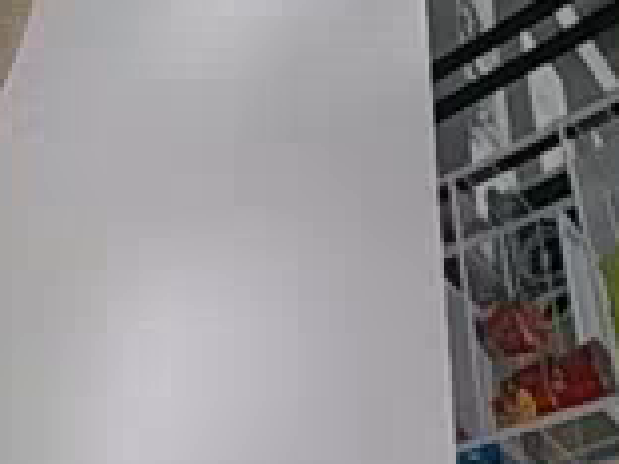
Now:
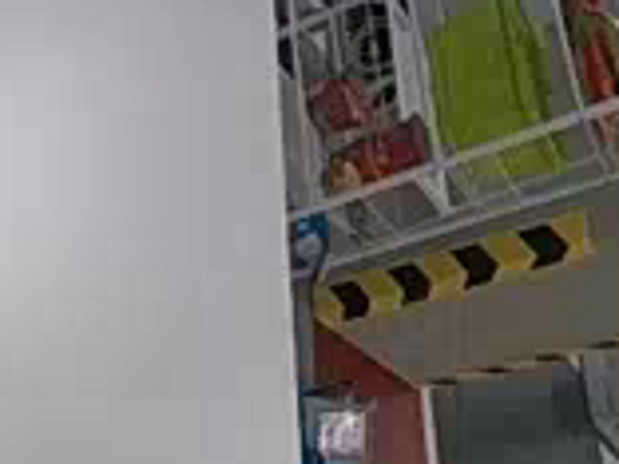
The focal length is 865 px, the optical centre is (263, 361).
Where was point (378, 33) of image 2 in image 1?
[548, 243]
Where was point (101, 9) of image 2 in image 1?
[258, 366]
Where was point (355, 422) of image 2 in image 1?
out of view
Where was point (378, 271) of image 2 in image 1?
out of view
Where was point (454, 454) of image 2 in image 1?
out of view
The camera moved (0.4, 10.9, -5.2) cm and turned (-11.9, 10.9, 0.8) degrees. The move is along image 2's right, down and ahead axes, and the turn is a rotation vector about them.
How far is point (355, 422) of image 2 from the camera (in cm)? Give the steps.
Match in image 1: out of view, so can't triangulate
Depth by eye ≈ 230.9 cm
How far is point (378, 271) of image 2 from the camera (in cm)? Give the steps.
Match in image 1: out of view, so can't triangulate
Depth by eye ≈ 245.0 cm
